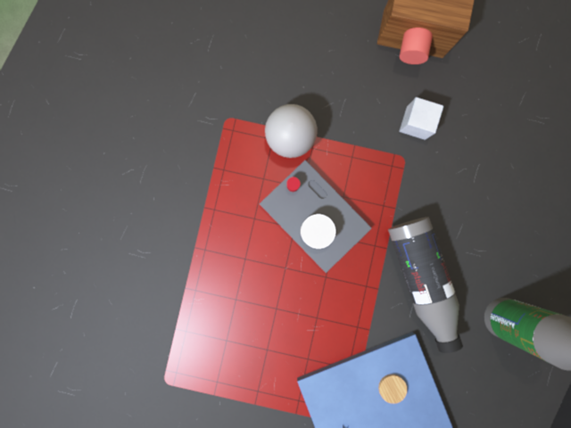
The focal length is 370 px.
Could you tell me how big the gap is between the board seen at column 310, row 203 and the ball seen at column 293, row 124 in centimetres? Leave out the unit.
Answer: 1.0
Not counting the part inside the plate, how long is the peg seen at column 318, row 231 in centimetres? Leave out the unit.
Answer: 2.7
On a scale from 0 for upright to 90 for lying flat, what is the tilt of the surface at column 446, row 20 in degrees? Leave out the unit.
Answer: 89
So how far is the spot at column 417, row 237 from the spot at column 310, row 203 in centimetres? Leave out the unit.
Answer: 14.0
